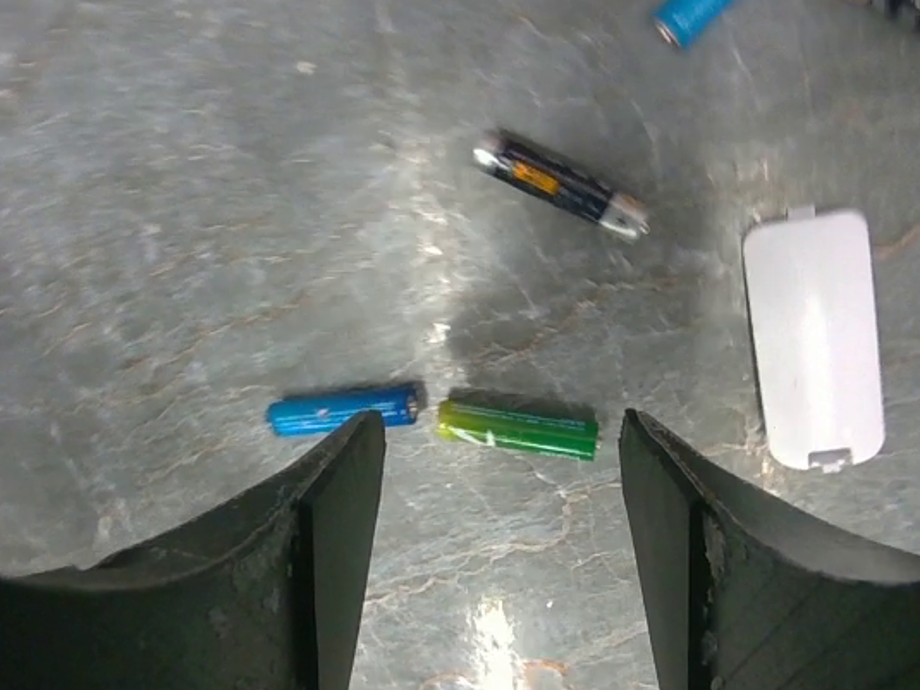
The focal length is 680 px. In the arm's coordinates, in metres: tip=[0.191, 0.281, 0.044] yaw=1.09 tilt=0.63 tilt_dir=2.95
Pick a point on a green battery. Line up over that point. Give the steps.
Green battery: at (461, 422)
Going straight down, the gripper lands at: (524, 381)
Error right in the picture ≈ -0.015 m
Error up in the picture ≈ -0.009 m
Picture right, in the arm's axes = (cos(yaw), sin(yaw)) = (cos(1.09), sin(1.09)) = (0.462, 0.887)
Picture up, in the arm's axes = (-sin(yaw), cos(yaw)) = (-0.887, 0.462)
Move = error right · picture right + error up · picture up = -0.015 · (0.462, 0.887) + (-0.009) · (-0.887, 0.462) = (0.001, -0.017) m
Target = tip + move = (0.191, 0.281) + (0.001, -0.017) = (0.192, 0.264) m
Distance to move = √(0.001² + (-0.017)²) = 0.017 m
Lined up to begin with (within 0.02 m)? 0.017 < 0.02, so yes
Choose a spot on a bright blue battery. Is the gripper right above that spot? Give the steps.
Bright blue battery: at (318, 413)
Going straight down, the gripper lands at: (524, 381)
Error right in the picture ≈ -0.055 m
Error up in the picture ≈ -0.009 m
Picture right, in the arm's axes = (cos(yaw), sin(yaw)) = (cos(1.09), sin(1.09)) = (0.462, 0.887)
Picture up, in the arm's axes = (-sin(yaw), cos(yaw)) = (-0.887, 0.462)
Move = error right · picture right + error up · picture up = -0.055 · (0.462, 0.887) + (-0.009) · (-0.887, 0.462) = (-0.017, -0.053) m
Target = tip + move = (0.191, 0.281) + (-0.017, -0.053) = (0.174, 0.228) m
Distance to move = √((-0.017)² + (-0.053)²) = 0.056 m
Lined up (within 0.02 m)? 0.056 ≥ 0.02, so no
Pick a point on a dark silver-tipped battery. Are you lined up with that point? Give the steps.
Dark silver-tipped battery: at (530, 169)
Going straight down, the gripper lands at: (524, 381)
Error right in the picture ≈ 0.003 m
Error up in the picture ≈ 0.055 m
Picture right, in the arm's axes = (cos(yaw), sin(yaw)) = (cos(1.09), sin(1.09)) = (0.462, 0.887)
Picture up, in the arm's axes = (-sin(yaw), cos(yaw)) = (-0.887, 0.462)
Move = error right · picture right + error up · picture up = 0.003 · (0.462, 0.887) + 0.055 · (-0.887, 0.462) = (-0.047, 0.028) m
Target = tip + move = (0.191, 0.281) + (-0.047, 0.028) = (0.144, 0.309) m
Distance to move = √((-0.047)² + 0.028²) = 0.055 m
Lined up (within 0.02 m)? 0.055 ≥ 0.02, so no
